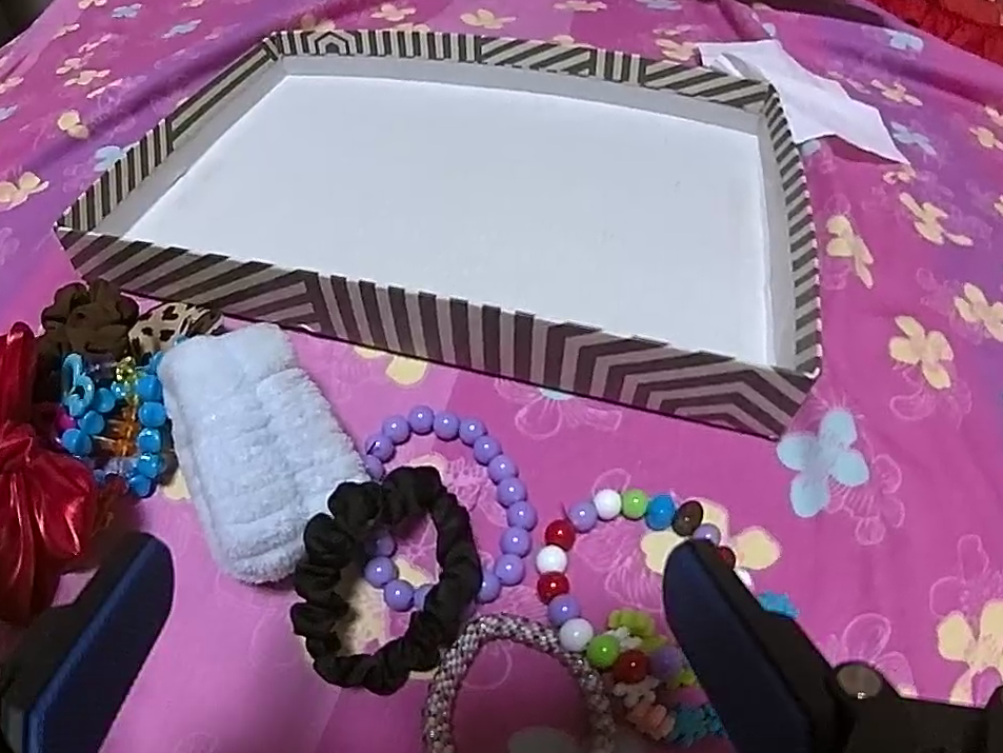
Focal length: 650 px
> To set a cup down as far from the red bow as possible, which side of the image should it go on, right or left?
Right
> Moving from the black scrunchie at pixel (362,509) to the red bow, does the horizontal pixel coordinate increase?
No
